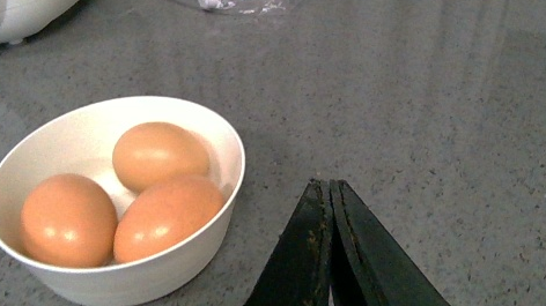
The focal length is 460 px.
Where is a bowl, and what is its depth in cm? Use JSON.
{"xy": [76, 142], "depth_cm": 25.6}
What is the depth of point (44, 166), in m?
0.24
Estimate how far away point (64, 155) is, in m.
0.25
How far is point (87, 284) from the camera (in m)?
0.18
